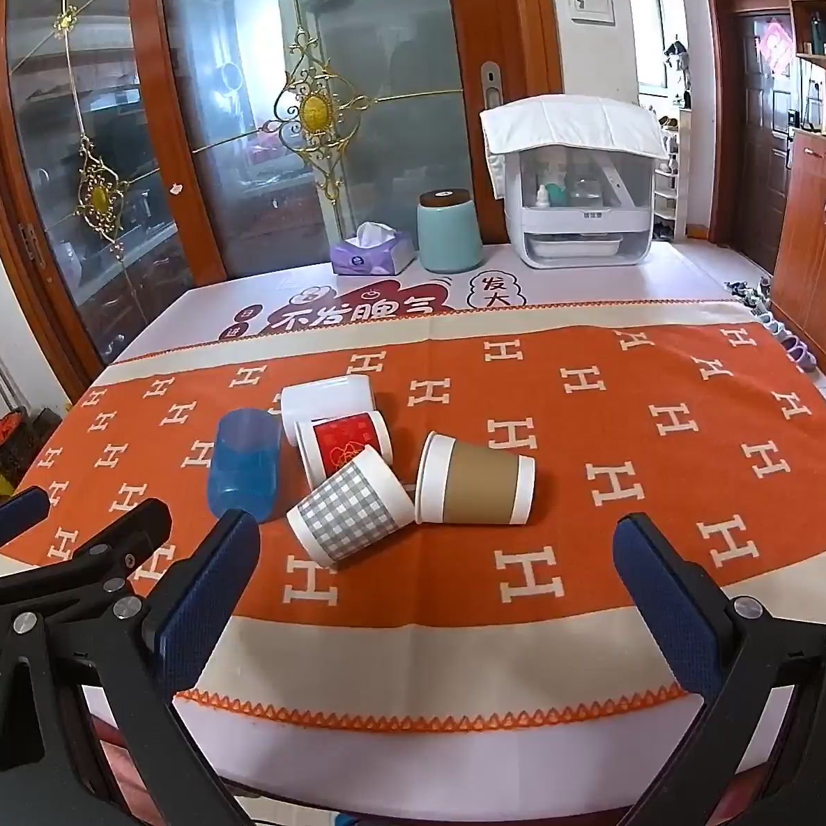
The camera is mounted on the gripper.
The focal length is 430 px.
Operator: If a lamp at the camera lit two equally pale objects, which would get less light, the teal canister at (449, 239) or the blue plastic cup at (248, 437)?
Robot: the teal canister
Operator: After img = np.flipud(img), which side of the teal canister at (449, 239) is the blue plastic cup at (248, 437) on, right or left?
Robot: left
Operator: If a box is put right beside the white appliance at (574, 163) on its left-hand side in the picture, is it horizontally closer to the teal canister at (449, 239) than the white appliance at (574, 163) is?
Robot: yes
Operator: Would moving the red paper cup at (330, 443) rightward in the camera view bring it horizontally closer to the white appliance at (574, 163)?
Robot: yes
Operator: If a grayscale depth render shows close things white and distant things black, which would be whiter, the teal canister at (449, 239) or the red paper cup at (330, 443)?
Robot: the red paper cup
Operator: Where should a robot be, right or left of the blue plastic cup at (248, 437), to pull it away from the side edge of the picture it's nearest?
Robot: right
